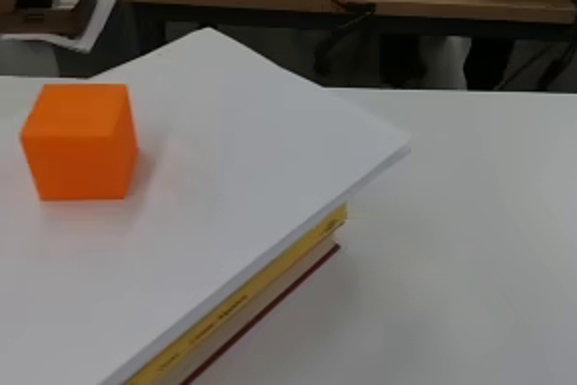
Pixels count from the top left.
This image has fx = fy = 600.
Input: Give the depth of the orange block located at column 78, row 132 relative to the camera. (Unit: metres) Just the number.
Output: 0.320
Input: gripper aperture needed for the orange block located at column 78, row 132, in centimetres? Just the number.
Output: 6.2
